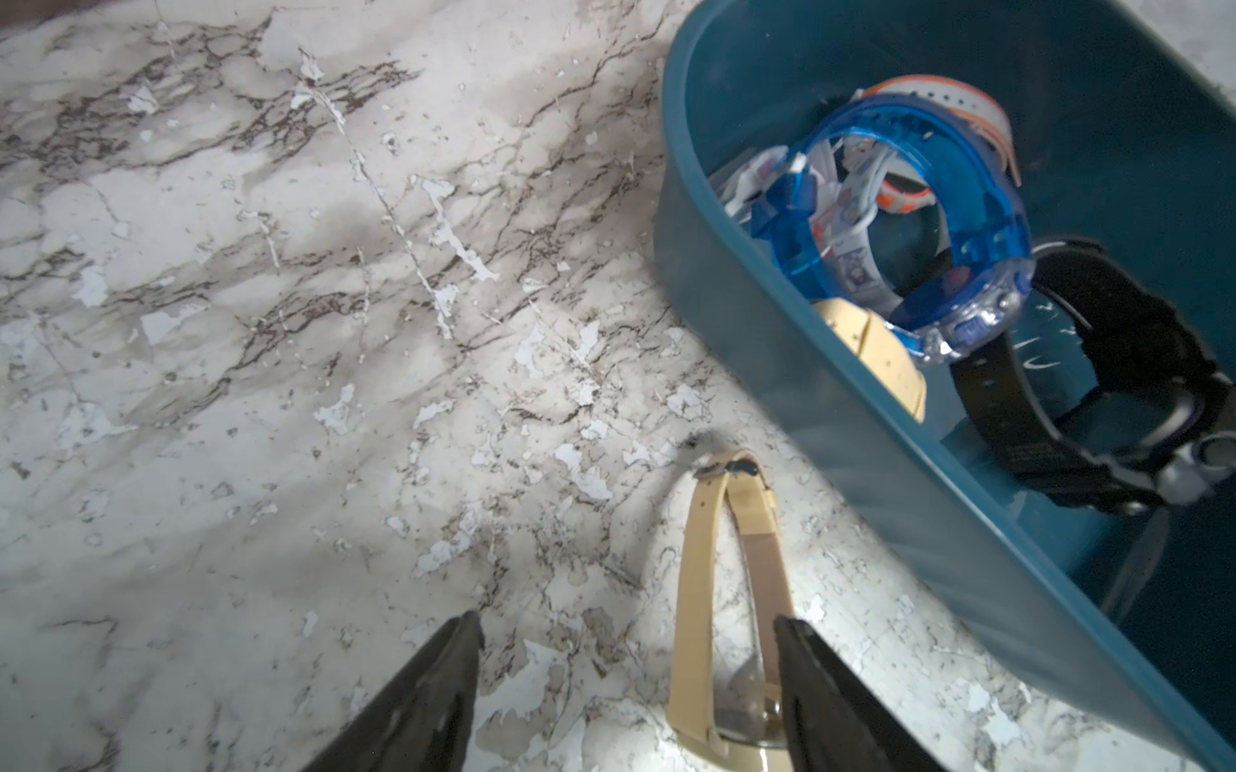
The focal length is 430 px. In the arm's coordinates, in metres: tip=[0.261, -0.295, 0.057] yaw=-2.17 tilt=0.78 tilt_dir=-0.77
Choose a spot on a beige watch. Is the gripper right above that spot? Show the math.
Beige watch: pixel (695, 601)
Spot straight below the gripper: (601, 606)
Gap right in the image ~ 0.023 m
Gap up in the image ~ 0.004 m
Image right, in the arm's axes = (cos(yaw), sin(yaw)) = (cos(-2.17), sin(-2.17)) = (-0.564, -0.826)
Image up, in the arm's axes = (-sin(yaw), cos(yaw)) = (0.826, -0.564)
Move = gap right * image right + gap up * image up = 0.023 * (-0.564, -0.826) + 0.004 * (0.826, -0.564) = (-0.010, -0.021) m
New position = tip + move = (0.261, -0.295) + (-0.010, -0.021) = (0.251, -0.316) m
Distance to move = sqrt((-0.010)**2 + (-0.021)**2) = 0.023 m
Lined up (within 0.02 m)? 0.023 >= 0.02, so no
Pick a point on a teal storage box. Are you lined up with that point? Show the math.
Teal storage box: pixel (837, 413)
Spot straight below the gripper: (601, 606)
Gap right in the image ~ 0.054 m
Gap up in the image ~ 0.047 m
Image right, in the arm's axes = (cos(yaw), sin(yaw)) = (cos(-2.17), sin(-2.17)) = (-0.564, -0.826)
Image up, in the arm's axes = (-sin(yaw), cos(yaw)) = (0.826, -0.564)
Move = gap right * image right + gap up * image up = 0.054 * (-0.564, -0.826) + 0.047 * (0.826, -0.564) = (0.008, -0.071) m
New position = tip + move = (0.261, -0.295) + (0.008, -0.071) = (0.269, -0.366) m
Distance to move = sqrt(0.008**2 + (-0.071)**2) = 0.071 m
Lined up (within 0.02 m)? 0.071 >= 0.02, so no
